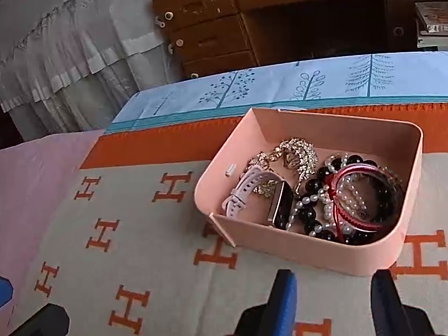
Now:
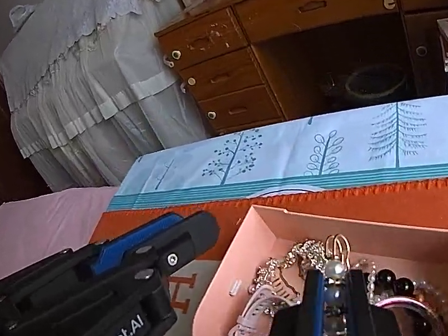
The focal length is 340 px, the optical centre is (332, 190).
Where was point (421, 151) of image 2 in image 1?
[388, 86]
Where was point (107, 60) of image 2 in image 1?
[102, 16]
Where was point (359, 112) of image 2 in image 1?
[339, 59]
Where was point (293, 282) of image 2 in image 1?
[279, 171]
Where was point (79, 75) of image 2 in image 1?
[71, 30]
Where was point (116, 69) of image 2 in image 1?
[110, 25]
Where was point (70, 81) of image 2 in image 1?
[62, 35]
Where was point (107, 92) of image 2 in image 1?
[97, 47]
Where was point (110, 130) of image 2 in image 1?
[95, 86]
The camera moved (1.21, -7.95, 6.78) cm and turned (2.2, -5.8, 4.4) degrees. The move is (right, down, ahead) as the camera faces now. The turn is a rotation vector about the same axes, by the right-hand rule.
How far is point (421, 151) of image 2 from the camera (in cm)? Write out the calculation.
In image 1: (388, 86)
Lens distortion: too large to triangulate
Depth by eye ≈ 32.9 cm
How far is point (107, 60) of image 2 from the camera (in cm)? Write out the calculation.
In image 1: (102, 16)
Lens distortion: too large to triangulate
Depth by eye ≈ 102.1 cm
